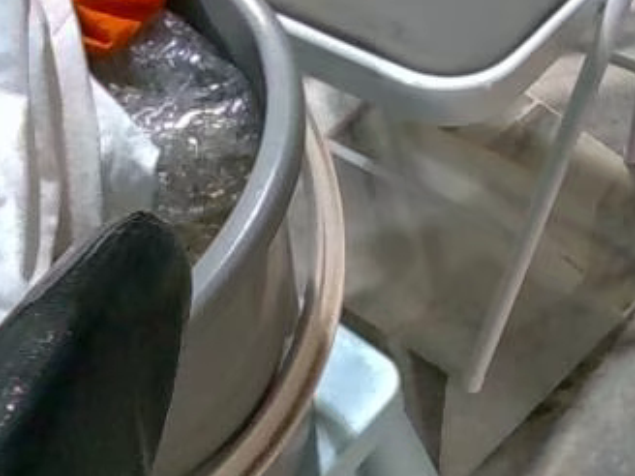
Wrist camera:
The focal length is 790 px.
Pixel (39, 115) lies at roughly 33.2 cm from the camera.
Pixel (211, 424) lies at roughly 36.3 cm from the camera.
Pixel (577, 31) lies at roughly 64.7 cm from the camera.
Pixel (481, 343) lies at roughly 83.2 cm from the camera.
